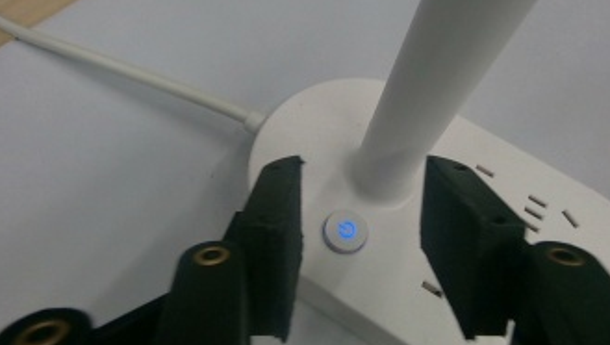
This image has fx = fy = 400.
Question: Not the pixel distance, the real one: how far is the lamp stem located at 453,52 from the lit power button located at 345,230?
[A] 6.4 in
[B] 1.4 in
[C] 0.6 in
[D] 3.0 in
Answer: D

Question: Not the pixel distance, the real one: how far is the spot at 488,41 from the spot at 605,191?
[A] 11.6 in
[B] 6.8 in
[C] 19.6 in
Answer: B

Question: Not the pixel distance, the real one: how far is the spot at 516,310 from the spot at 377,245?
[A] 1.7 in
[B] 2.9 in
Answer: B

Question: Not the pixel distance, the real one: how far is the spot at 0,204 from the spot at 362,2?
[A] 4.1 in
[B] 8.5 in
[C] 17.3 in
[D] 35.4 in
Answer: B

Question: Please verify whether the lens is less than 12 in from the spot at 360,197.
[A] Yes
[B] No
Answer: A

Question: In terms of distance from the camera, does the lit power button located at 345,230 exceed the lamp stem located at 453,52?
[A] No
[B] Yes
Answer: B

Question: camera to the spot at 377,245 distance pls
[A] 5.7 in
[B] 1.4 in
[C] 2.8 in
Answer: A

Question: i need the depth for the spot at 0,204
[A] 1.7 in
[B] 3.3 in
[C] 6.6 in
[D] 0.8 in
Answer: C

